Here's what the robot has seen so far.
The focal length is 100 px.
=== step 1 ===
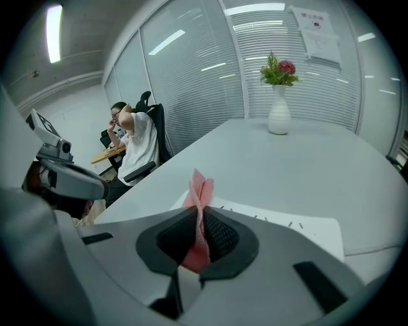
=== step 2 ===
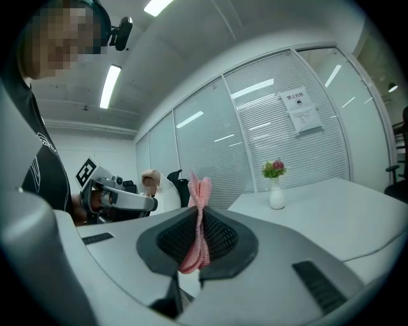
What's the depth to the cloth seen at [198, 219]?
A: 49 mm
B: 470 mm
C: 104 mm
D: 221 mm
C
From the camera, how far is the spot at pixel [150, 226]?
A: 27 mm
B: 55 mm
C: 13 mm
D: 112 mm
B
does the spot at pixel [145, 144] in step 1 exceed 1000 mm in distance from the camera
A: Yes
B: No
B
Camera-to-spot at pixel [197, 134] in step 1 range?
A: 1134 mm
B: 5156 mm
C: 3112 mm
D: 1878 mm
A
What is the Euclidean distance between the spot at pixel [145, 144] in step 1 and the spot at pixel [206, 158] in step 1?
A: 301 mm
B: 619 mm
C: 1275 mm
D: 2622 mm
B
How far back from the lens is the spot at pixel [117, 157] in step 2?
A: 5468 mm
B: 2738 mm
B
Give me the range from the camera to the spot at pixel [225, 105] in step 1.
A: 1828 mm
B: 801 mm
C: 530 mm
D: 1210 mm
B
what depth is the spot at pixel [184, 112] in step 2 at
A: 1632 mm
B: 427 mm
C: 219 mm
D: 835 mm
A
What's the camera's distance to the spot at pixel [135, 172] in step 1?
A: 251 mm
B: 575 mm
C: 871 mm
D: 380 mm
B
